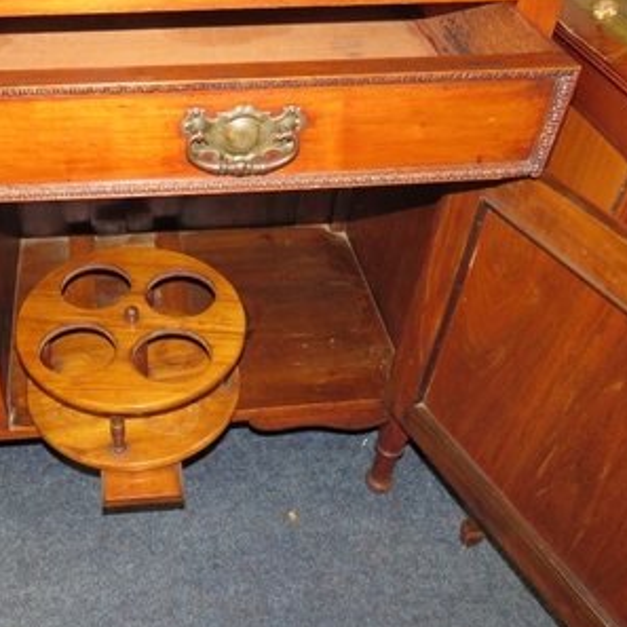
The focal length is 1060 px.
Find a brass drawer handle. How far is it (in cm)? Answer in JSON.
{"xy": [241, 140], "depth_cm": 101.6}
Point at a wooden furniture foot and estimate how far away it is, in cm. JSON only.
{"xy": [387, 457], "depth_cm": 151.9}
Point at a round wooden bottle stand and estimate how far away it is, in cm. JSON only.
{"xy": [131, 366], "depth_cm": 131.7}
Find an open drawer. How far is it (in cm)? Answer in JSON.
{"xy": [226, 100], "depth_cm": 99.5}
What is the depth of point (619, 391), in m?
1.05
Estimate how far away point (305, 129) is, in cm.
102.3
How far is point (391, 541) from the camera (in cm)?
150.7
